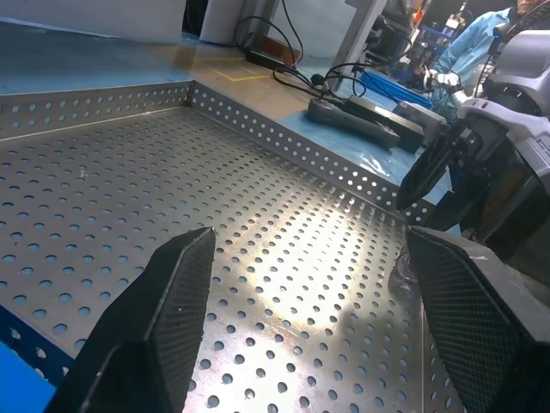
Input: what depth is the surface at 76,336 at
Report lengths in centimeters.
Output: 17.3 centimeters
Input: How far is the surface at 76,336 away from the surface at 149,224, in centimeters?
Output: 10.5 centimeters
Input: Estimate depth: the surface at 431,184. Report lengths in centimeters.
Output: 34.9 centimeters
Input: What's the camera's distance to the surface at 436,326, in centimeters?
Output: 8.6 centimeters
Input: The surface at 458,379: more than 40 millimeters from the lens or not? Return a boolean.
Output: True
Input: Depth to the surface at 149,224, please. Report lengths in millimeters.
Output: 263 millimeters
